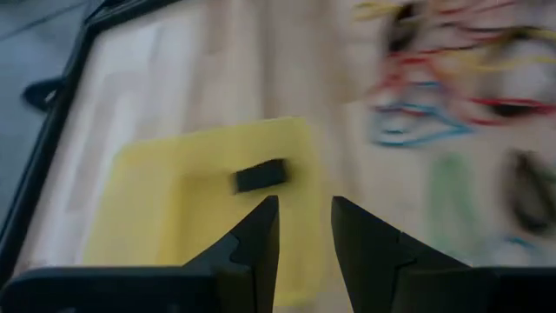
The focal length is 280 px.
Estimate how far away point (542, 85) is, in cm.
22.1
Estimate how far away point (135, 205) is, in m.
0.27
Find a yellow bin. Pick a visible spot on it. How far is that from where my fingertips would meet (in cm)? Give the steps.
Where the fingertips would meet: at (306, 208), depth: about 11.0 cm
Yellow bin: at (170, 208), depth: about 29.1 cm
Ahead = object depth - fingertip depth = 29.1 - 11.0 = 18.1 cm
Right of the fingertips: about -12.4 cm
Down from the fingertips: about 3.2 cm
Distance = sqrt(ahead^2 + right^2 + down^2) = sqrt(18.1^2 + (-12.4)^2 + 3.2^2) = 22.2 cm
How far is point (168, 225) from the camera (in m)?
0.28
